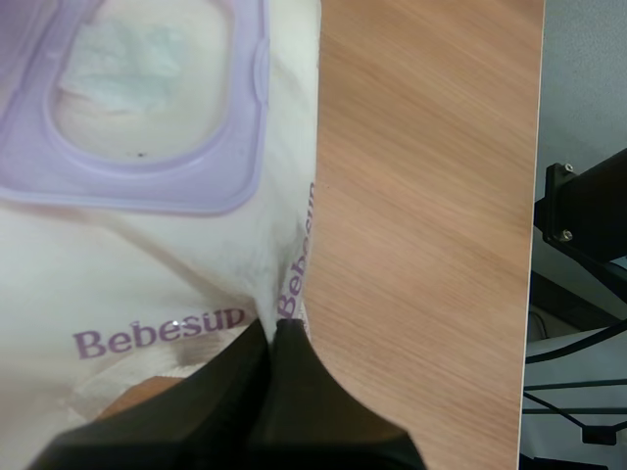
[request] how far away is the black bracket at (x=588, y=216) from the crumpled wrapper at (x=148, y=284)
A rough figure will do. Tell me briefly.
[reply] 27 cm or so.
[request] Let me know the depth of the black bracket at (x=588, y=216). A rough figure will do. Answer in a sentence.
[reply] I'd say 25 cm.
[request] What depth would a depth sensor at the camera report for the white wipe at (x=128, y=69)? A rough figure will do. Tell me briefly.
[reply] Depth: 12 cm.
